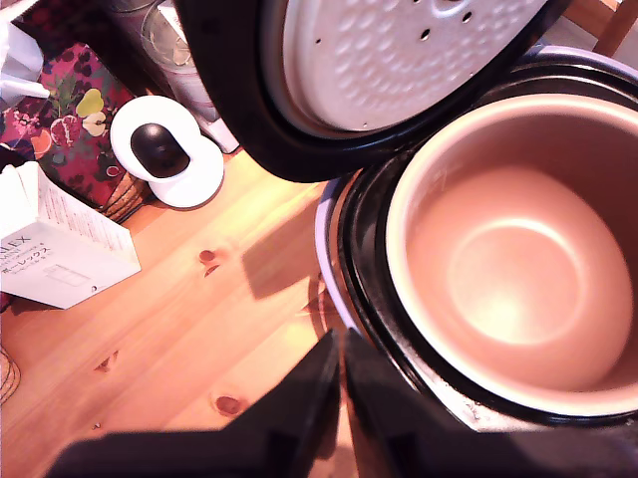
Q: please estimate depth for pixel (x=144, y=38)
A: 42.0 cm
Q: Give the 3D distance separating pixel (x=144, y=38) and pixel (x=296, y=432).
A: 43.6 cm
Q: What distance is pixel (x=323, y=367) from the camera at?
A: 10.5 cm
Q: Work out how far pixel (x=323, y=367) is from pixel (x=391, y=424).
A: 2.7 cm
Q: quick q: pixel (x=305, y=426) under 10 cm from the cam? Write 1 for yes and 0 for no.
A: 1
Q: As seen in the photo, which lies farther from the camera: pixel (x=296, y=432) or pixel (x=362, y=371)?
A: Pixel (x=362, y=371)
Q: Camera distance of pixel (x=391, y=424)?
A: 8.0 cm
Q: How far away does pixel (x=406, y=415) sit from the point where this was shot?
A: 8.3 cm
